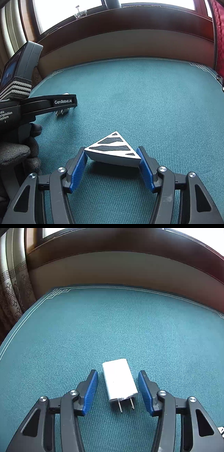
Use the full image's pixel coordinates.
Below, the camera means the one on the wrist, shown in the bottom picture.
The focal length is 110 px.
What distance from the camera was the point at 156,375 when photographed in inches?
4.73

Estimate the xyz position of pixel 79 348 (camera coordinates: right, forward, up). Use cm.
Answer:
(-4.7, 15.1, -1.3)

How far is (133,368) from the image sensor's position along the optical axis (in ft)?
0.42

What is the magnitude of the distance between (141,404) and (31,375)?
0.16 metres

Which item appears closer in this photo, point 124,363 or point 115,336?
point 124,363

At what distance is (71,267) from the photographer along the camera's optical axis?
320 mm

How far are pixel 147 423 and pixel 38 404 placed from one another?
4.27 inches

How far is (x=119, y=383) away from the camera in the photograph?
0.318 feet

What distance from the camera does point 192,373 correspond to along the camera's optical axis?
116mm

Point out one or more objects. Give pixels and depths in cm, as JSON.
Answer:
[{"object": "teal mat", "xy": [117, 324], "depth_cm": 18.3}, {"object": "white plug-in charger", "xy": [119, 379], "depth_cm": 9.9}]

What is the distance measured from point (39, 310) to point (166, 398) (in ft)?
1.07

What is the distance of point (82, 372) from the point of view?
0.13m

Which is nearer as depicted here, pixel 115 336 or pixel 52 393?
pixel 52 393

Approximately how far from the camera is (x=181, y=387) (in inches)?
4.15

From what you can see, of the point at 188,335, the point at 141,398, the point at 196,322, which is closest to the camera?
the point at 141,398

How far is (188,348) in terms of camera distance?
14.5 cm

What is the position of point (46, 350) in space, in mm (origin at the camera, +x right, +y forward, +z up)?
(-108, 151, -15)

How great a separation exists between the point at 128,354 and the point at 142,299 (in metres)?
0.17
